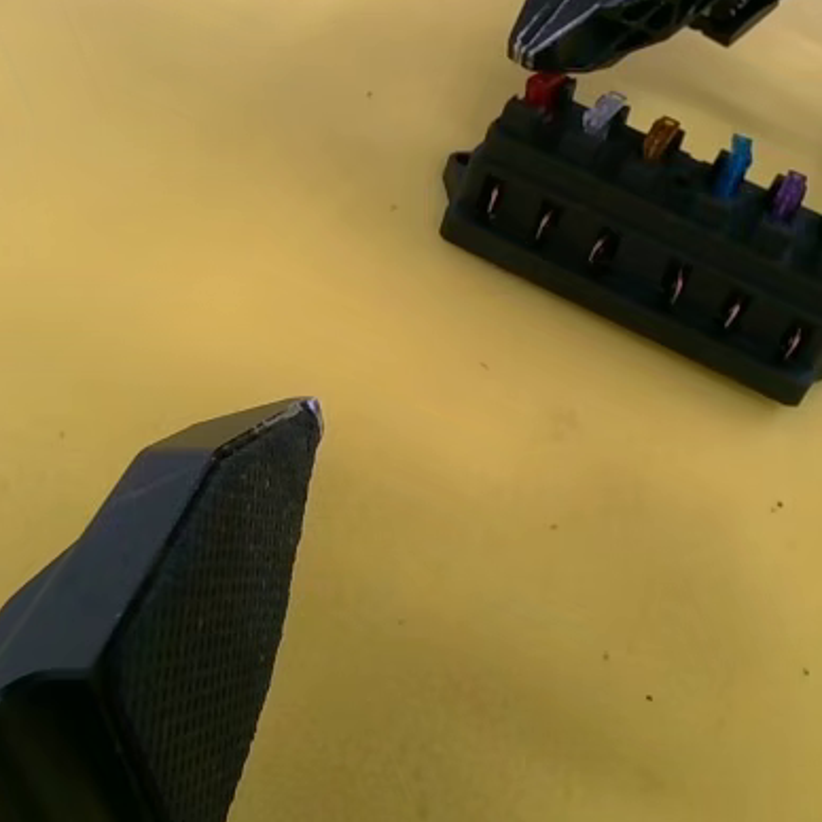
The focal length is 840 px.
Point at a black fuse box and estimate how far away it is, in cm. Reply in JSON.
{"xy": [725, 272], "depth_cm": 18.7}
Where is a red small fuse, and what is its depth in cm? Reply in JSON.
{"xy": [547, 85], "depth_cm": 19.2}
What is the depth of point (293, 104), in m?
0.23
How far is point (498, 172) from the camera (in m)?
0.19
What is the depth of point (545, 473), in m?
0.17
